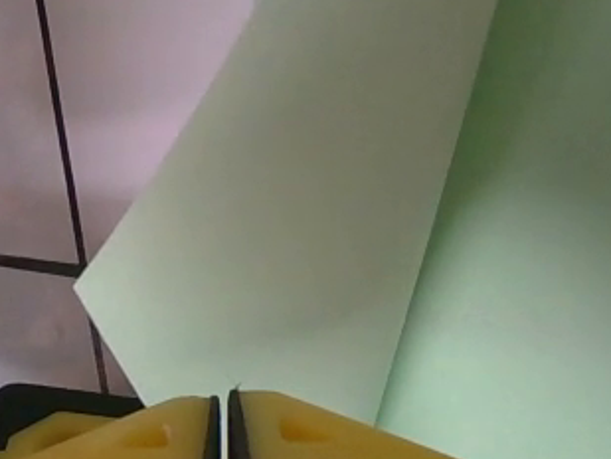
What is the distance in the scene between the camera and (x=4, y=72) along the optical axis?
21.0 cm

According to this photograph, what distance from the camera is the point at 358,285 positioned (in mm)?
129

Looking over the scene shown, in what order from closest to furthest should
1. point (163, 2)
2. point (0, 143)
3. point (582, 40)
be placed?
1. point (582, 40)
2. point (163, 2)
3. point (0, 143)

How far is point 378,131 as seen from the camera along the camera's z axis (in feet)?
0.395

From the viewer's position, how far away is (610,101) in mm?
108

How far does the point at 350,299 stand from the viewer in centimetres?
13.0

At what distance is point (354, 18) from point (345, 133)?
1.7 cm

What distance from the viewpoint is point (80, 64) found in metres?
0.185

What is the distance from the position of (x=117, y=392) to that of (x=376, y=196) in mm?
114

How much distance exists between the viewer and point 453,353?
0.133m

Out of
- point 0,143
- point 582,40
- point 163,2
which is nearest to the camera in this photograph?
point 582,40

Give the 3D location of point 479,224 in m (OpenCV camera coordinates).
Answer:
(0.026, -0.001, 0.125)

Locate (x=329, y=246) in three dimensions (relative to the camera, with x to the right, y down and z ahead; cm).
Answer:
(0.4, 0.2, 12.6)

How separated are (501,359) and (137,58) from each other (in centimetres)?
9.8

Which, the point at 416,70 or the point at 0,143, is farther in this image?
the point at 0,143

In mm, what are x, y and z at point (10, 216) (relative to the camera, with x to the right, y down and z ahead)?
(-88, -4, 226)

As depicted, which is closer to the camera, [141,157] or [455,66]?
[455,66]

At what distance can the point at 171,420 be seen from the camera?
8.2 centimetres

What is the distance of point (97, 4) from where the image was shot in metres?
0.174

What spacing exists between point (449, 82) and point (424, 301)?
3.8cm

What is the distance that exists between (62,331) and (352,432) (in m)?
0.158

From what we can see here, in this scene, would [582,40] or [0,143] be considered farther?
[0,143]
